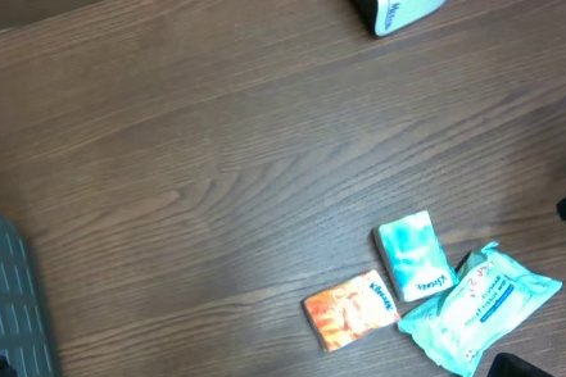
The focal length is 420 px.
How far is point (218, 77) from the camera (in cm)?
46.0
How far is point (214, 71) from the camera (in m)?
0.462
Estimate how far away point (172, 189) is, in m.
0.444
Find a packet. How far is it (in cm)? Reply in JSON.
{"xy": [461, 321], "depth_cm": 36.8}
